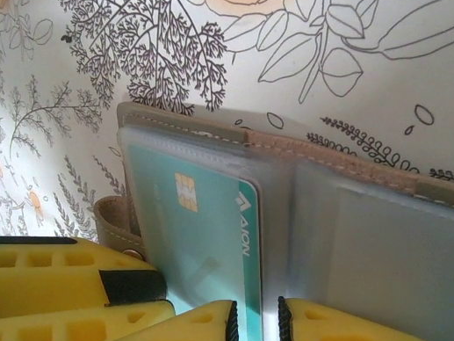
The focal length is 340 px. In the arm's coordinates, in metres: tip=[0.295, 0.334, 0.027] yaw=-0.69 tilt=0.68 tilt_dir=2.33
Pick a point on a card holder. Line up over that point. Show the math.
Card holder: at (426, 256)
Going straight down, the gripper lands at: (266, 307)
Gap right in the image: about 0.036 m
Gap up in the image: about 0.029 m
Image right, in the arm's axes = (cos(yaw), sin(yaw)) = (cos(-0.69), sin(-0.69)) = (0.771, -0.637)
Image up, in the arm's axes = (-sin(yaw), cos(yaw)) = (0.637, 0.771)
Move = gap right * image right + gap up * image up = 0.036 * (0.771, -0.637) + 0.029 * (0.637, 0.771) = (0.046, -0.001) m
Goal = tip + move = (0.295, 0.334) + (0.046, -0.001) = (0.341, 0.333) m
Length of the move = sqrt(0.046^2 + (-0.001)^2) = 0.046 m
Already lined up (within 0.02 m)? 0.046 >= 0.02, so no
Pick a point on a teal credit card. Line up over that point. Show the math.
Teal credit card: at (198, 212)
Going straight down, the gripper lands at: (266, 307)
Gap right in the image: about -0.025 m
Gap up in the image: about 0.023 m
Image right, in the arm's axes = (cos(yaw), sin(yaw)) = (cos(-0.69), sin(-0.69)) = (0.771, -0.637)
Image up, in the arm's axes = (-sin(yaw), cos(yaw)) = (0.637, 0.771)
Move = gap right * image right + gap up * image up = -0.025 * (0.771, -0.637) + 0.023 * (0.637, 0.771) = (-0.005, 0.034) m
Goal = tip + move = (0.295, 0.334) + (-0.005, 0.034) = (0.290, 0.368) m
Length of the move = sqrt((-0.005)^2 + 0.034^2) = 0.034 m
Already lined up (within 0.02 m)? 0.034 >= 0.02, so no
